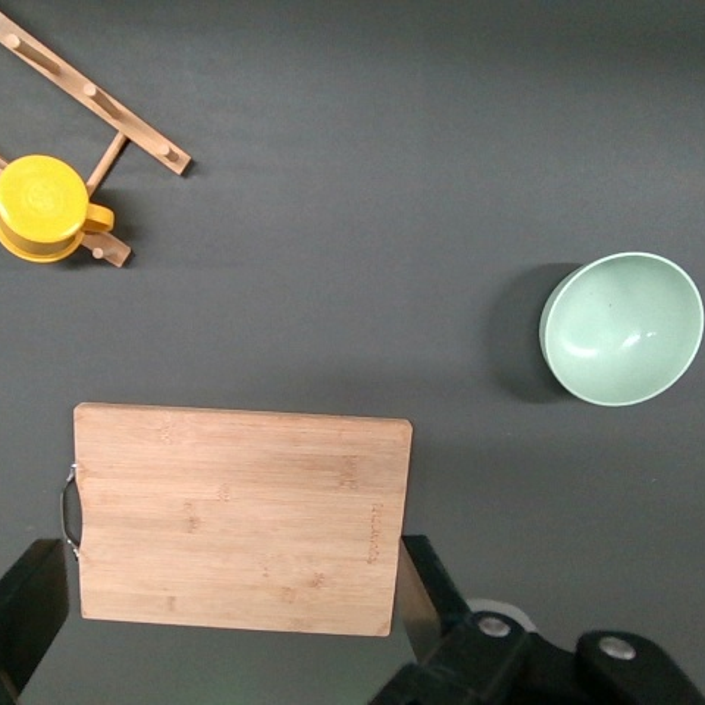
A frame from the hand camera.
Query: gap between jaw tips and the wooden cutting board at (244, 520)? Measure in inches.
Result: 16.7 in
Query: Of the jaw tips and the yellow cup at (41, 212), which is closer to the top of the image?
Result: The yellow cup at (41, 212)
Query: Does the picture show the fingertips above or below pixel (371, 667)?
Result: Above
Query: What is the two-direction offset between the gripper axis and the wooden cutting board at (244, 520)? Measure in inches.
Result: Left 0.6 in; down 5.4 in
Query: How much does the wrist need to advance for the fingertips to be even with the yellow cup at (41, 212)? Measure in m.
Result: 0.276 m
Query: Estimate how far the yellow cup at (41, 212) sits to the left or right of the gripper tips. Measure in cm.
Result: Left 16.2 cm
